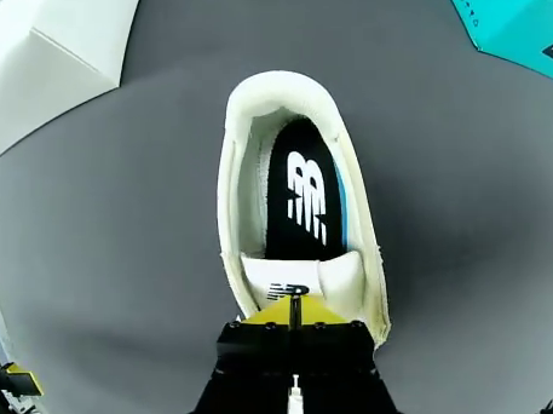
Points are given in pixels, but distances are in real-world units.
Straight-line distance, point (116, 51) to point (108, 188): 15.0cm.
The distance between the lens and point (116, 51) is 19.8cm.
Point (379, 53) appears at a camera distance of 19.6cm.
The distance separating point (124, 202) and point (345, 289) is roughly 21.4cm.
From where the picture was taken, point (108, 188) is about 21.9cm away.
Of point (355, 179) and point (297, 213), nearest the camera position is point (355, 179).
